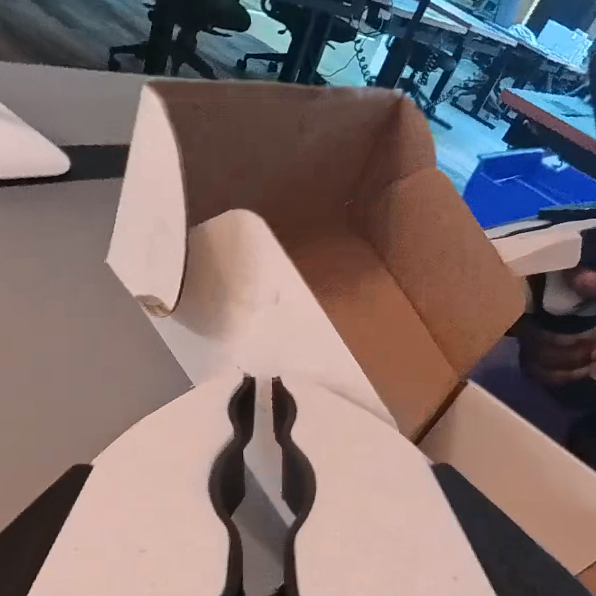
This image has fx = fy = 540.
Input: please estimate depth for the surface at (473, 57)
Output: 220.8 in
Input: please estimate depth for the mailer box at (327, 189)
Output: 9.2 in
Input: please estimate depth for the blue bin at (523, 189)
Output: 17.7 in
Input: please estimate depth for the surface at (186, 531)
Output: 2.9 in
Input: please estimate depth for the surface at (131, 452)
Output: 3.6 in
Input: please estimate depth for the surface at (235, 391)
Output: 4.4 in
